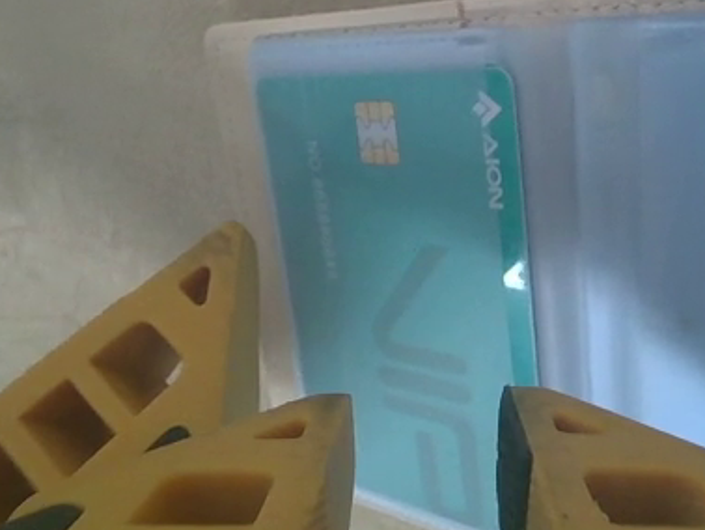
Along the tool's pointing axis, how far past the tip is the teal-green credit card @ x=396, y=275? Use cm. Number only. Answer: 4.2
